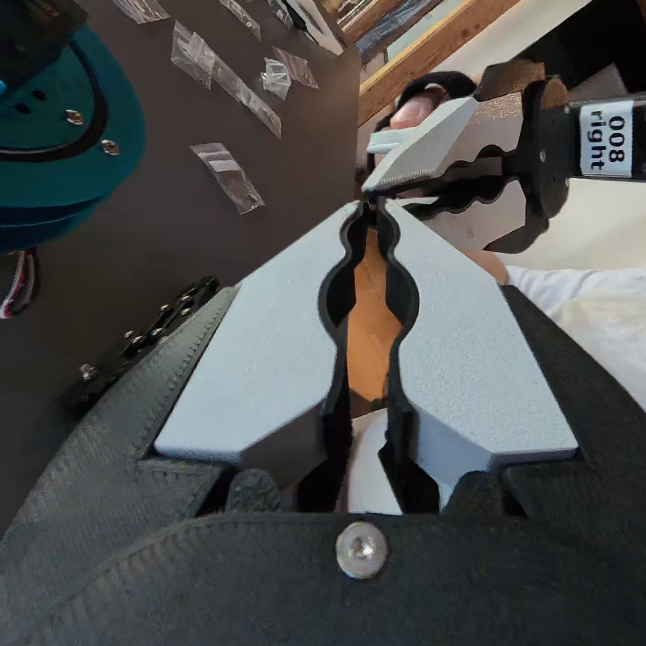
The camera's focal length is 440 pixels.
[INFO] range to point (608, 160): 208 mm.
[INFO] point (204, 122) observed depth: 347 mm.
[INFO] spatial distance point (5, 53) to point (285, 23): 617 mm.
[INFO] camera range to point (285, 23): 604 mm.
